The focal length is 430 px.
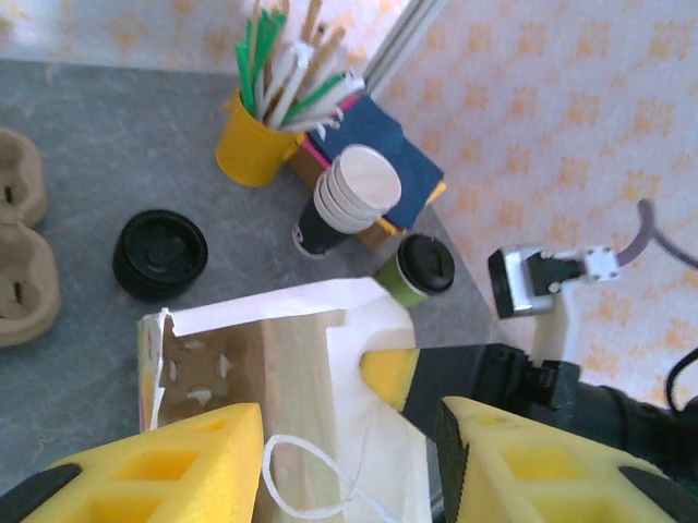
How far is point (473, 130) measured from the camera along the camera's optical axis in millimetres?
782

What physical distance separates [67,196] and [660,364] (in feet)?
2.719

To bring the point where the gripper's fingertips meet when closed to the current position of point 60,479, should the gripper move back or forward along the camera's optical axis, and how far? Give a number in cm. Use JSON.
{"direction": "back", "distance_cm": 3.2}

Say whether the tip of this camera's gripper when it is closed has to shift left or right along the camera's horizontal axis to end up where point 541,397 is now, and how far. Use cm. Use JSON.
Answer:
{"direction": "right", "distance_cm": 9.3}

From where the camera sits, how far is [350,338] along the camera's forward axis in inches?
9.84

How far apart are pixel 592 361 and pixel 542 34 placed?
0.529 meters

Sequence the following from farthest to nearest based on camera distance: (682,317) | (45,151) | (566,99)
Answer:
(566,99) → (682,317) → (45,151)

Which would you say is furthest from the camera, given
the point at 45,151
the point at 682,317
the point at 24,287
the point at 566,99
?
the point at 566,99

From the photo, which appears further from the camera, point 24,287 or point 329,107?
point 329,107

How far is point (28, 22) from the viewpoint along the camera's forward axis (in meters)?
0.530

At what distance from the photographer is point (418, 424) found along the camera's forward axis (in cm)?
22.0

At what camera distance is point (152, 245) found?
18.02 inches

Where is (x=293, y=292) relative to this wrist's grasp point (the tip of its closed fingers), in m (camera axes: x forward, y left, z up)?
(0.122, 0.026, 0.020)

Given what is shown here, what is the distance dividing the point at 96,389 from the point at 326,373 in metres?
0.293

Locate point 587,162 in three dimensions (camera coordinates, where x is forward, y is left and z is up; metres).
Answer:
(0.648, -0.371, 0.152)

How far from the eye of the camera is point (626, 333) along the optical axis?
65.4 centimetres

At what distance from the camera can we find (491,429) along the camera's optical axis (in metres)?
0.075

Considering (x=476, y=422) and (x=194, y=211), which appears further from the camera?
(x=194, y=211)

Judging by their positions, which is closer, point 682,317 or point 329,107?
point 329,107

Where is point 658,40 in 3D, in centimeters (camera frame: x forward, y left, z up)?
(55.5, -41.0, 28.9)

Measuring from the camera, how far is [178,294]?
0.481 metres

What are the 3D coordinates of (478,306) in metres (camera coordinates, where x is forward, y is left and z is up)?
(0.753, -0.237, -0.078)

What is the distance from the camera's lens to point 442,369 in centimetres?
22.4

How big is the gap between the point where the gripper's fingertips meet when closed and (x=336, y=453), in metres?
0.155

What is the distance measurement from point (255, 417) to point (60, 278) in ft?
1.479

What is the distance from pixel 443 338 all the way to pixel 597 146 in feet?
1.210

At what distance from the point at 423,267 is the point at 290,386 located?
0.332 m
